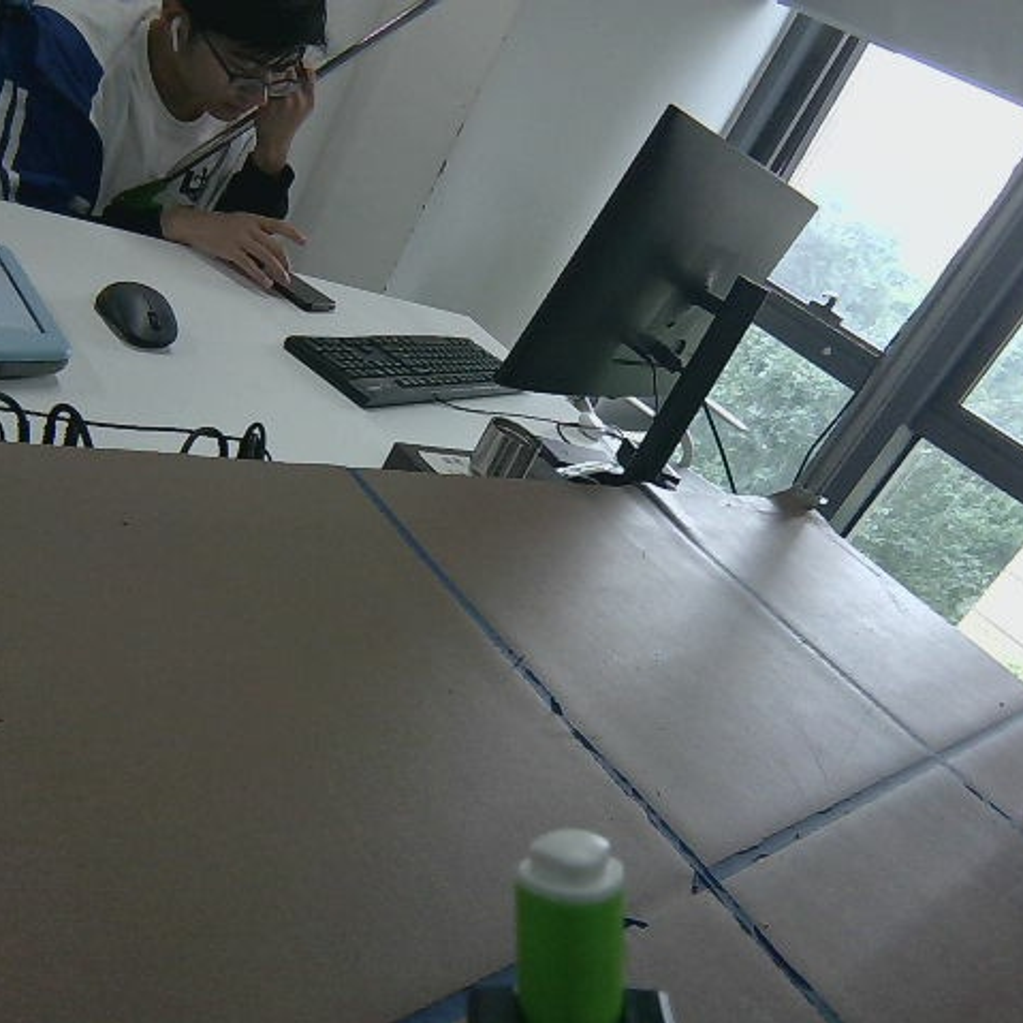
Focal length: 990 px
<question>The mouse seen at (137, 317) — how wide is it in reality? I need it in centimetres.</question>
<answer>8.8 centimetres</answer>
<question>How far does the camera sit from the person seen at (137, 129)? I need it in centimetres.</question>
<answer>The depth is 128.5 centimetres.</answer>
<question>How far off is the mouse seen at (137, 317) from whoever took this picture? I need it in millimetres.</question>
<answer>Around 1020 millimetres.</answer>
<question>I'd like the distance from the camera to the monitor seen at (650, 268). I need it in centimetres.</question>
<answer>That's 107.5 centimetres.</answer>
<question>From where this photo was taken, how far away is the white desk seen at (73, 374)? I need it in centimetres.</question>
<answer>The white desk seen at (73, 374) sits about 89.4 centimetres away.</answer>
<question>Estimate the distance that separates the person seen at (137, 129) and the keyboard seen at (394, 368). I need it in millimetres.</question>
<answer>Roughly 455 millimetres in a straight line.</answer>
